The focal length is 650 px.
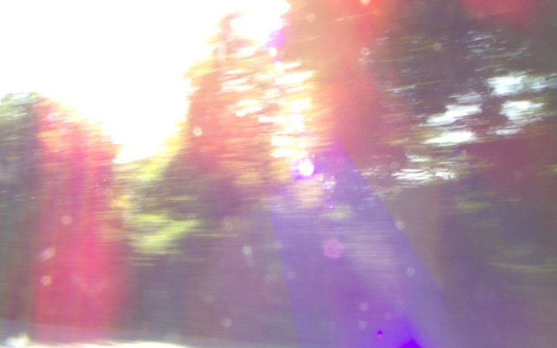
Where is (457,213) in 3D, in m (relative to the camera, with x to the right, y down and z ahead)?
(3.54, 0.74, 12.52)

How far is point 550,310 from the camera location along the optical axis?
8.90 meters

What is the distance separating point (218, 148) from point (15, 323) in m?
5.10

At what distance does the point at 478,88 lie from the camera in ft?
24.2

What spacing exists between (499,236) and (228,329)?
4358 millimetres

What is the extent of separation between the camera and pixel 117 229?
40.8ft

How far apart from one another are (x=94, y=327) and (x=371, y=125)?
19.3 ft

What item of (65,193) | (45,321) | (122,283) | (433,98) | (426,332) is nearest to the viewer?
(433,98)

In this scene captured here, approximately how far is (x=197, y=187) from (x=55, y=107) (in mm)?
5731

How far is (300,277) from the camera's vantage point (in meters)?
9.42

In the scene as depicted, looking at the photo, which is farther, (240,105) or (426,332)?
(240,105)

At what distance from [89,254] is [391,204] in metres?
5.81

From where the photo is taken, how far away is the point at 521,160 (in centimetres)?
833

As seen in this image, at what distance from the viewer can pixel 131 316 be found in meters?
11.8

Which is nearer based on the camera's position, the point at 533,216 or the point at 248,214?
the point at 533,216

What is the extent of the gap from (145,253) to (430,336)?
218 inches

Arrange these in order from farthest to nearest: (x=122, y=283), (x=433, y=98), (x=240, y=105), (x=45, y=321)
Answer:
(x=240, y=105) > (x=45, y=321) > (x=122, y=283) > (x=433, y=98)

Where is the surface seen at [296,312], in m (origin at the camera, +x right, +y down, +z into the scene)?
(0.27, 1.94, 9.36)

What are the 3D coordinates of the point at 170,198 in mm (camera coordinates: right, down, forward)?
(-2273, 525, 14168)

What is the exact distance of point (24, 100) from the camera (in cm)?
1667

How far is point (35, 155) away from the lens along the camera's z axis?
14727 millimetres

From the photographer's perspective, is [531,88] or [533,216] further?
[533,216]

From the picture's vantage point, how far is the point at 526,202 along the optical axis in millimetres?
8442
